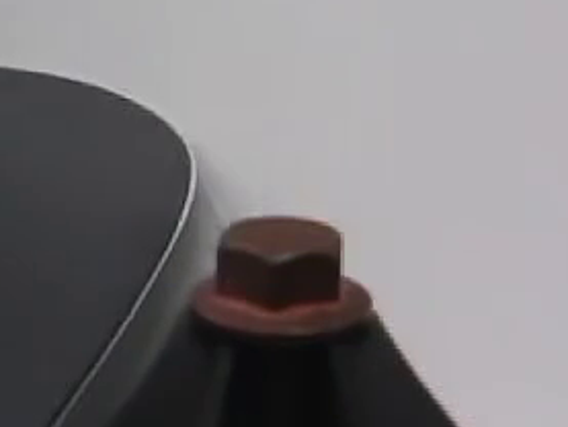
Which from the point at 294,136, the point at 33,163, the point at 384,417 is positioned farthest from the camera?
the point at 33,163

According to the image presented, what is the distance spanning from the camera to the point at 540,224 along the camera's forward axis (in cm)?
81.0

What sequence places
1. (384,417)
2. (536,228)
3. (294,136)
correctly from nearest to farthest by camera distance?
(384,417) < (536,228) < (294,136)

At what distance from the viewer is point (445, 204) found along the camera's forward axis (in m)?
0.857

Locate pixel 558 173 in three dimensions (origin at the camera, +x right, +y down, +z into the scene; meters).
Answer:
(0.215, -0.032, 0.801)

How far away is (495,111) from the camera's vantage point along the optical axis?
0.830 m

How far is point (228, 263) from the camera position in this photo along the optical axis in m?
0.109

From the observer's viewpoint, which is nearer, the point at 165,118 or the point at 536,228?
the point at 536,228

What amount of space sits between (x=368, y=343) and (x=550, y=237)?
2.385 ft

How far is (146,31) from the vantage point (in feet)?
3.469

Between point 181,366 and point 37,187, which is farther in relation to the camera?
point 37,187

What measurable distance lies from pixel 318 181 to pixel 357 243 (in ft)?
0.227

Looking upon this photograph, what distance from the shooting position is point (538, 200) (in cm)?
81.1

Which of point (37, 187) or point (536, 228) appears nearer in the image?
point (536, 228)

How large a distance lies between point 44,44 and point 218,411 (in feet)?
3.656

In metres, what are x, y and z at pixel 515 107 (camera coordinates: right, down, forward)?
(0.188, -0.086, 0.819)

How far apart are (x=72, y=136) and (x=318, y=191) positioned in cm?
29.2

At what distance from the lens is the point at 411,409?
0.093 metres

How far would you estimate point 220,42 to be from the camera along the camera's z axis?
39.27 inches

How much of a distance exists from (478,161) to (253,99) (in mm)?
243

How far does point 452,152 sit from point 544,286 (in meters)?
0.131

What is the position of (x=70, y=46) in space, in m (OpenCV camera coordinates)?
(-0.242, -0.189, 1.129)

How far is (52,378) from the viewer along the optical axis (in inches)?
37.26
